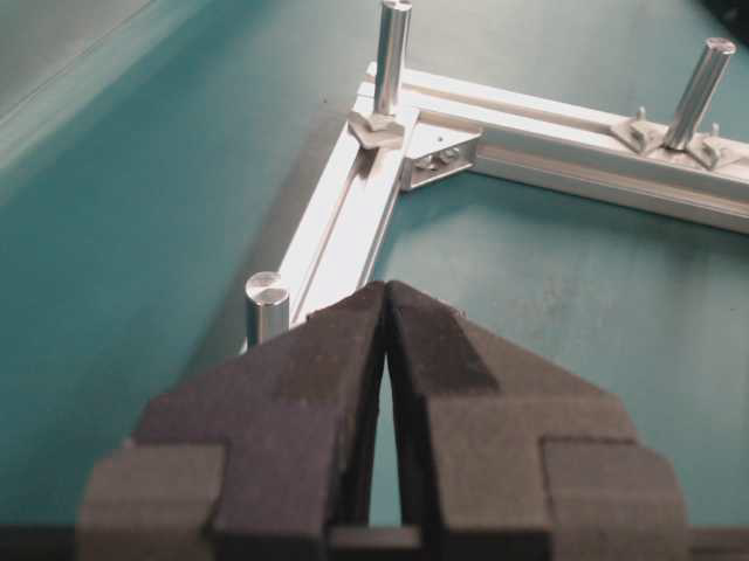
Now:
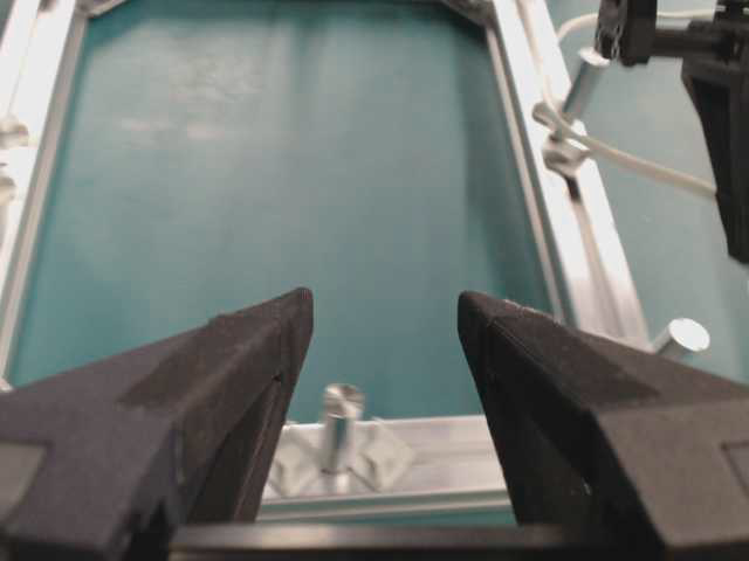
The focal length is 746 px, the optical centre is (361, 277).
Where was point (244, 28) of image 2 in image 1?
[596, 248]
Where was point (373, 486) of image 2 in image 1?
out of view
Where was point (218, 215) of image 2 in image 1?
hidden
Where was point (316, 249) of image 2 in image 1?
out of view
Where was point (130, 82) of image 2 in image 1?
[443, 290]
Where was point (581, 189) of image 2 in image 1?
out of view
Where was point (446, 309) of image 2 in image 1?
out of view
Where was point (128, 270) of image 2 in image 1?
out of view
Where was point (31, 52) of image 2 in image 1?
[333, 225]
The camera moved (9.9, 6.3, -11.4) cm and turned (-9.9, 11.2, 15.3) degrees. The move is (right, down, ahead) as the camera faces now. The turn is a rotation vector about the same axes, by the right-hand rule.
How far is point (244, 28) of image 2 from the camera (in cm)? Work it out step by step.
Same point in image 1: (596, 248)
Lens distortion: small
Corrected for the turn = (596, 248) rotated by (9.9, -11.2, -15.3) degrees = (416, 80)
Disparity in x = 416 - 244 = 172 px
Pixels from centre = 416 - 361 = 55 px
Depth = (focal length × move right - pixels from centre × move ahead) / disparity = (746 × 9.9 - 55 × (-11.4)) / 172 = (7385.4 - (-627)) / 172 = 8012.4 / 172 = 46.6 cm
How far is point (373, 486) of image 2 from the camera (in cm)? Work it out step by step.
Same point in image 1: out of view, so can't triangulate
Estimated depth ≈ 27.4 cm
